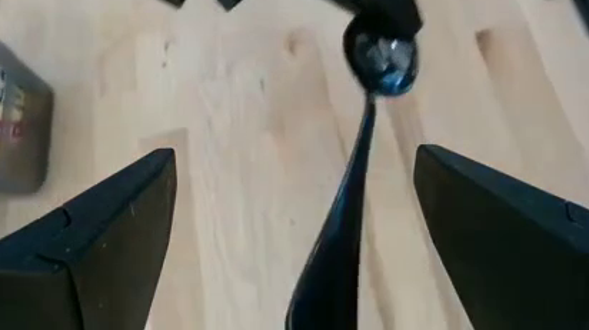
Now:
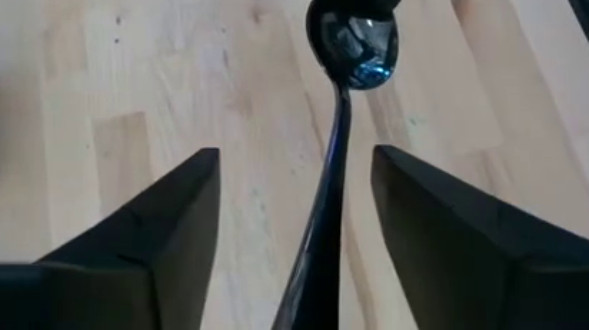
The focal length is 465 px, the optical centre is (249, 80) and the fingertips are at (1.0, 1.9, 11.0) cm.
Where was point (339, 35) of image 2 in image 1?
[368, 53]
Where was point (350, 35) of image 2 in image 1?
[377, 53]
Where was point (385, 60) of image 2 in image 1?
[406, 74]
